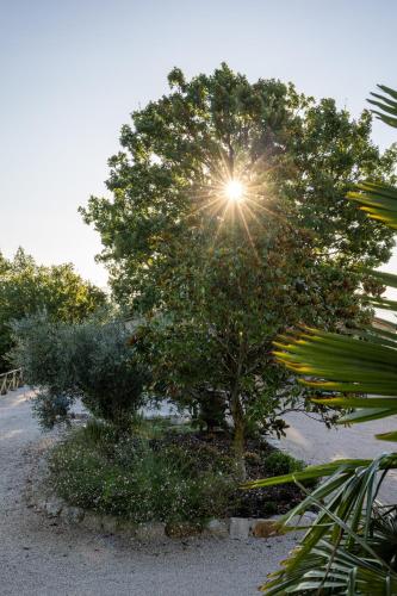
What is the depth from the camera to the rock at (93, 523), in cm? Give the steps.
Edges: (92, 512), (92, 530)
Physical size across the view ~ 25.1 cm
Size in the image = 530 - 512 = 18 px
Focal length ~ 540 px
Distance from the camera = focal length * physical size / size in the image = 540 * 25.1 / 18 = 753.0 cm
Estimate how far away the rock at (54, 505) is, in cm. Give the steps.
Edges: (54, 496), (54, 517)
Physical size across the view ~ 31.4 cm
Size in the image = 517 - 496 = 21 px
Distance from the camera = focal length * physical size / size in the image = 540 * 31.4 / 21 = 807.4 cm
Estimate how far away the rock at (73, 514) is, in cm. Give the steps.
Edges: (60, 515), (84, 515)
Physical size across the view ~ 34.3 cm
Size in the image = 84 - 60 = 24 px
Distance from the camera = focal length * physical size / size in the image = 540 * 34.3 / 24 = 771.8 cm
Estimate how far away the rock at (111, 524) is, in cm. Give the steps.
Edges: (110, 516), (110, 534)
Physical size across the view ~ 25.2 cm
Size in the image = 534 - 516 = 18 px
Distance from the camera = focal length * physical size / size in the image = 540 * 25.2 / 18 = 756.0 cm
